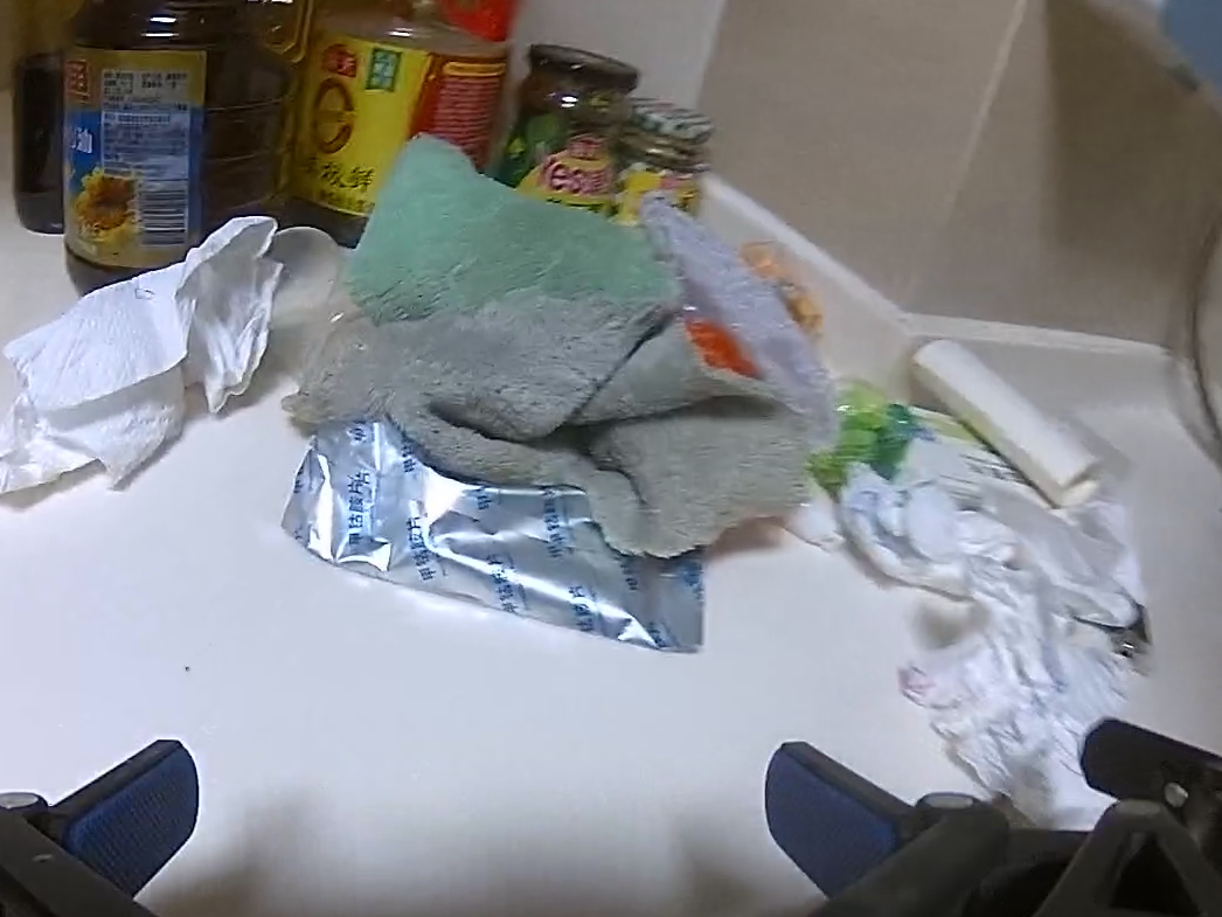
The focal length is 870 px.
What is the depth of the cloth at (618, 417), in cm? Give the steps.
Physical span ≈ 15.5 cm
Edges: (376, 323), (805, 490)
Apparent span = √((805 − 376)² + (490 − 323)²) = 460 px
Distance from the camera = focal length × physical span / apparent span = 870 × 15.5 / 460 = 29.3 cm
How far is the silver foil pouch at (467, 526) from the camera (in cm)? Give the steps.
Physical span ≈ 14.0 cm
Edges: (298, 474), (703, 600)
Apparent span = √((703 − 298)² + (600 − 474)²) = 424 px
Distance from the camera = focal length × physical span / apparent span = 870 × 14.0 / 424 = 28.7 cm
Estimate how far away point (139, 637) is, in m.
0.238
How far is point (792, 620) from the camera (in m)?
0.297
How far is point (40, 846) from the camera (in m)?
0.080
